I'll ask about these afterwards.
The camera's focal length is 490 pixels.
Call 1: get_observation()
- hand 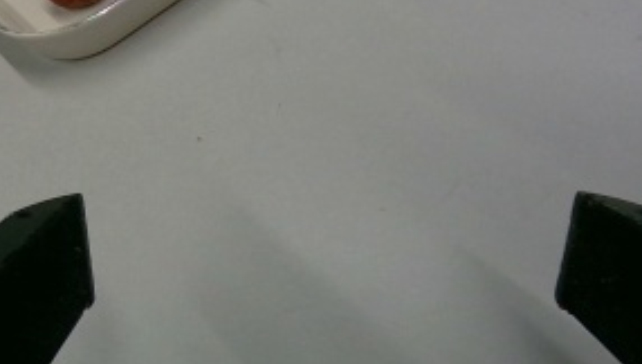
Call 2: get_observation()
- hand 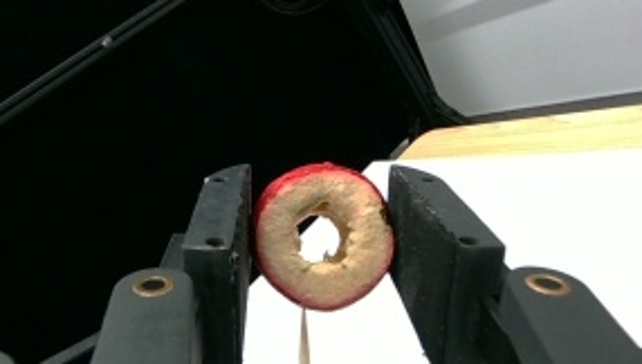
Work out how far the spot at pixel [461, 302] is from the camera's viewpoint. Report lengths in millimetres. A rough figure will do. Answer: about 77 mm
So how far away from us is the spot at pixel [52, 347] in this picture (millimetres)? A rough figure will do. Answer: about 1162 mm
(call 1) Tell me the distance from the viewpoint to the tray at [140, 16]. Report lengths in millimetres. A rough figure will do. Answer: about 177 mm
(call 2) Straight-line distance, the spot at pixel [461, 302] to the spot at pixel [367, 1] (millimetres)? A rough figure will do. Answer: about 1555 mm
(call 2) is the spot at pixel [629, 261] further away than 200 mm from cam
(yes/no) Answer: yes
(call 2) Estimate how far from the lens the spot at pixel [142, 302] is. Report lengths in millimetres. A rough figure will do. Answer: about 64 mm
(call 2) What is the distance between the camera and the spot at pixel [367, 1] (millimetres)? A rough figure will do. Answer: about 1515 mm
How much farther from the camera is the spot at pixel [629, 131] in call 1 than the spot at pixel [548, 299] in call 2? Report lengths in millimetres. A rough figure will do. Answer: 70 mm
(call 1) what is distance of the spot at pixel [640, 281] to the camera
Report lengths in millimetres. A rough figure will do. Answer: about 75 mm
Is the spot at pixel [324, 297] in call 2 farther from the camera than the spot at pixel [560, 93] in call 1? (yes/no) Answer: no
